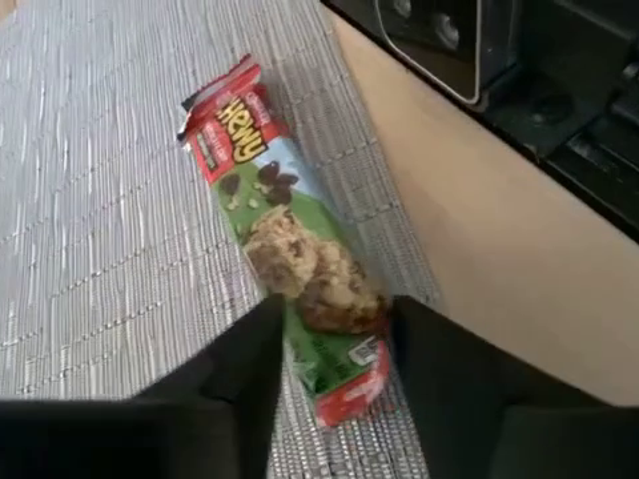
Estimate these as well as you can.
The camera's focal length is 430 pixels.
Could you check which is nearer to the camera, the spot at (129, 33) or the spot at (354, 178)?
The spot at (354, 178)
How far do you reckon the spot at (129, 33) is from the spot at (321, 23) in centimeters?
12.4 cm
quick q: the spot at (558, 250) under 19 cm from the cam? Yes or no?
Yes
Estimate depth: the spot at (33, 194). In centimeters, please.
21.6 cm
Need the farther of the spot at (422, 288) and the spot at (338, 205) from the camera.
The spot at (338, 205)
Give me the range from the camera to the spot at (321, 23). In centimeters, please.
17.8 cm
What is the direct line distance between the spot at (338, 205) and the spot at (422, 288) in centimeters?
3.9 cm
